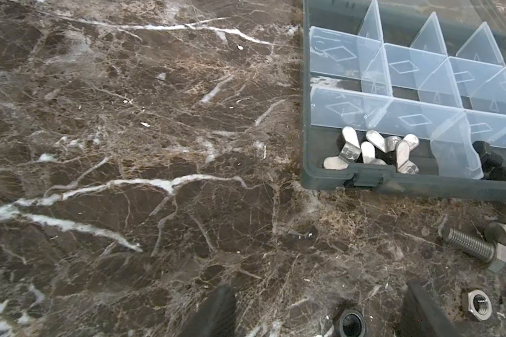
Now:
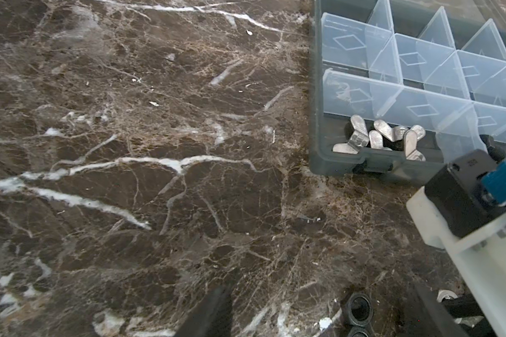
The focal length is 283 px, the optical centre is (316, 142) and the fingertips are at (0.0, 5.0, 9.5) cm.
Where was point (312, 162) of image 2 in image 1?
[303, 177]
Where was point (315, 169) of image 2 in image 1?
[306, 184]
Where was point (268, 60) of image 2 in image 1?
[259, 74]
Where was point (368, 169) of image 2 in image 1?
[358, 184]
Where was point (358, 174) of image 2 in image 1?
[349, 187]
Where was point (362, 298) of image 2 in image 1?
[354, 315]
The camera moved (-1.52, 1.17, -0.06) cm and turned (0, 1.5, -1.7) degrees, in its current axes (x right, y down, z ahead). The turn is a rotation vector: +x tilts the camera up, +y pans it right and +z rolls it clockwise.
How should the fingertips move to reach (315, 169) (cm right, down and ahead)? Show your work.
Match in image 1: (306, 184)
Lens distortion: small
With the camera's turn undone = (306, 184) rotated by (0, -1.5, 1.7) degrees = (297, 184)
Disparity in x = 297 - 315 = -18 px
Pixels from centre = 297 - 316 = -19 px
Depth = (focal length * move right - pixels from centre * move ahead) / disparity = (283 * (-1.52) - (-19) * (-0.06)) / (-18) = (-430.16 - 1.14) / (-18) = -431.3 / (-18) = 24.0 cm
Right of the camera = (x - centre x) * depth / focal length = (315 - 316) * 24.0 / 283 = -0.1 cm
Down from the camera = (y - centre y) * depth / focal length = (169 - 142) * 24.0 / 283 = 2.3 cm
Offset = (right, down, depth) - fingertips = (-0.1, 2.3, 24.0) - (0.0, 5.0, 9.5) = (-0.1, -2.7, 14.5) cm
Between the fingers? no
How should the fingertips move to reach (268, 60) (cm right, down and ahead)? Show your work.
Match in image 1: (259, 74)
Lens distortion: small
With the camera's turn undone = (259, 74) rotated by (0, -1.5, 1.7) degrees = (253, 72)
Disparity in x = 253 - 268 = -15 px
Pixels from centre = 253 - 316 = -63 px
Depth = (focal length * move right - pixels from centre * move ahead) / disparity = (283 * (-1.52) - (-63) * (-0.06)) / (-15) = (-430.16 - 3.78) / (-15) = -433.94 / (-15) = 28.9 cm
Right of the camera ~ -4.9 cm
Down from the camera ~ -7.8 cm
Offset = (right, down, depth) - fingertips = (-4.9, -7.8, 28.9) - (0.0, 5.0, 9.5) = (-4.9, -12.8, 19.4) cm
Between the fingers? no
